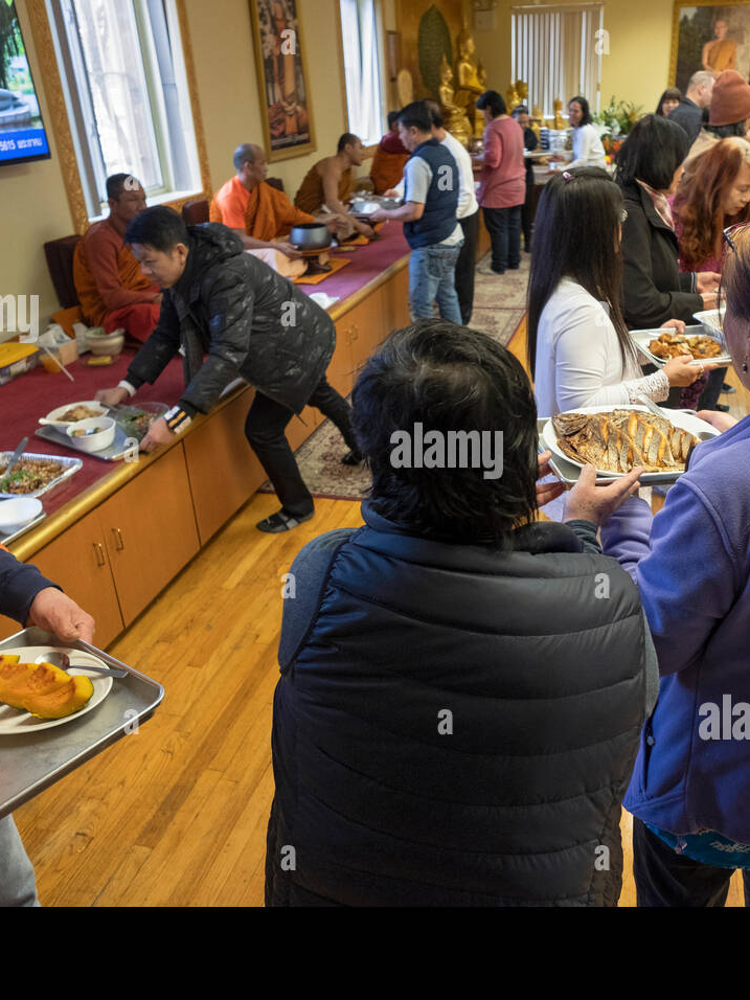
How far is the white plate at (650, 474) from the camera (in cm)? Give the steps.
Edges: (539, 445), (718, 435)
Actual size: about 38.1 cm
Size in pixels = sqrt((718 - 539)^2 + (445 - 435)^2) = 179 px
Focal length: about 790 px
Distance from the camera = focal length * actual size / size in pixels = 790 * 38.1 / 179 = 168.2 cm
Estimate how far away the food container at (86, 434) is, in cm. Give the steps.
Edges: (64, 431), (115, 431)
Actual size: about 17.3 cm
Size in pixels = 115 - 64 = 51 px
Distance from the camera = focal length * actual size / size in pixels = 790 * 17.3 / 51 = 268.0 cm
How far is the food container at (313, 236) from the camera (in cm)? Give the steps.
Edges: (289, 238), (332, 235)
Actual size: about 27.0 cm
Size in pixels = sqrt((332 - 289)^2 + (238 - 235)^2) = 43 px
Distance from the camera = focal length * actual size / size in pixels = 790 * 27.0 / 43 = 496.0 cm
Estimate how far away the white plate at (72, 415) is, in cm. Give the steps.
Edges: (38, 423), (101, 405)
Actual size: about 23.1 cm
Size in pixels = sqrt((101 - 38)^2 + (423 - 405)^2) = 66 px
Distance from the camera = focal length * actual size / size in pixels = 790 * 23.1 / 66 = 276.5 cm
